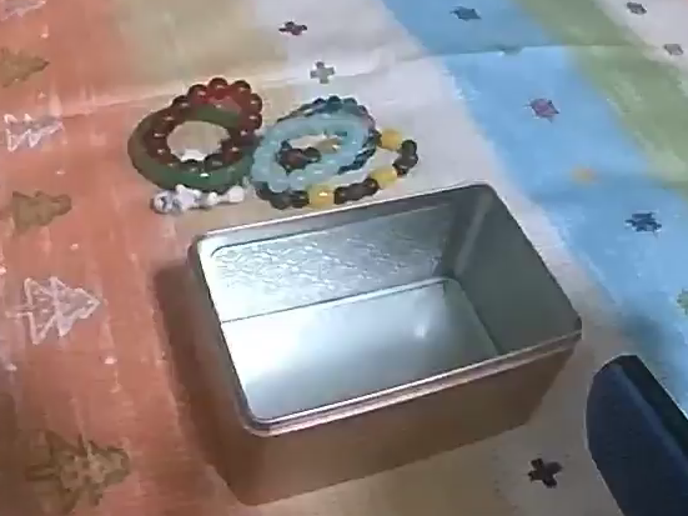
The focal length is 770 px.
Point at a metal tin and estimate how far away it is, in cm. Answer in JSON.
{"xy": [356, 341], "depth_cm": 34.1}
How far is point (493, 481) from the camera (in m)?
0.296
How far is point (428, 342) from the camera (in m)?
0.346
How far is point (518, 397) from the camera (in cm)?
29.5
